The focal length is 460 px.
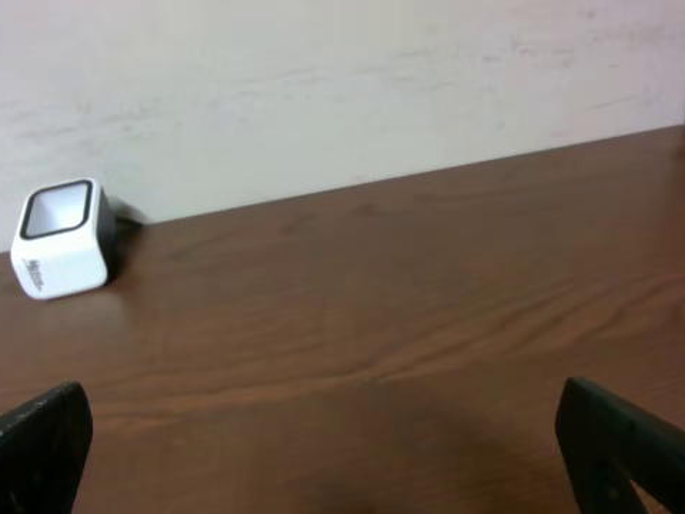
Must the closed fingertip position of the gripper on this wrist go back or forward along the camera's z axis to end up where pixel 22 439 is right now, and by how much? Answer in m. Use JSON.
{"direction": "back", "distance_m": 0.024}

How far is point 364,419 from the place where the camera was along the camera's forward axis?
0.963 ft

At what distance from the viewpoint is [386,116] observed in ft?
1.929

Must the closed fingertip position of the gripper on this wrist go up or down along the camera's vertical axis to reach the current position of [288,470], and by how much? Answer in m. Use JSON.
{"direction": "down", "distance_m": 0.090}

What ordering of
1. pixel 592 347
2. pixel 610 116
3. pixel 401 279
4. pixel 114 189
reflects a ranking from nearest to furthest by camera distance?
1. pixel 592 347
2. pixel 401 279
3. pixel 114 189
4. pixel 610 116

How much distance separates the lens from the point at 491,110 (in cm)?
60.5

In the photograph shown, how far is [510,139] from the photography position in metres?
0.629

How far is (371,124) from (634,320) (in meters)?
0.372

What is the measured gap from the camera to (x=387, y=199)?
1.869 feet

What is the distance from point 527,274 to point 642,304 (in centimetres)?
8.4

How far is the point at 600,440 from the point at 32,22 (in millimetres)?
616

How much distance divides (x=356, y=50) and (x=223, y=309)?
13.37 inches

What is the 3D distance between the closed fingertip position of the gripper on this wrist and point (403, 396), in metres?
0.223

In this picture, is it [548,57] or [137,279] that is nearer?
[137,279]

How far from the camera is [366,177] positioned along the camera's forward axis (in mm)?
625

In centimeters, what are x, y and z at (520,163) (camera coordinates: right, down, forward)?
(22.8, -12.0, 60.6)

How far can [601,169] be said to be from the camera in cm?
55.9

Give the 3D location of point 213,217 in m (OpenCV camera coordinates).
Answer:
(-0.169, -0.051, 0.597)

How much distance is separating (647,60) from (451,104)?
0.256 metres

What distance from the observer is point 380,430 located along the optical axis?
0.935 ft

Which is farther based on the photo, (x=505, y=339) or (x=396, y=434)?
(x=505, y=339)

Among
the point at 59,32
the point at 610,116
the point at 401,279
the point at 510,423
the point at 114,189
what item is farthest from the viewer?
the point at 610,116

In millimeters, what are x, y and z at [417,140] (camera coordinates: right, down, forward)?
(97, -152, 610)

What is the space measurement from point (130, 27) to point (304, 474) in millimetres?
489

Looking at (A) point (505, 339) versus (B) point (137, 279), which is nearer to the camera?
(A) point (505, 339)

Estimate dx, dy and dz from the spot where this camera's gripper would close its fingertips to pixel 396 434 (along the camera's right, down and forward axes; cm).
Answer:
(3.7, 7.3, 18.7)

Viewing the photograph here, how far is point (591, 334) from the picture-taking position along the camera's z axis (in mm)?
331
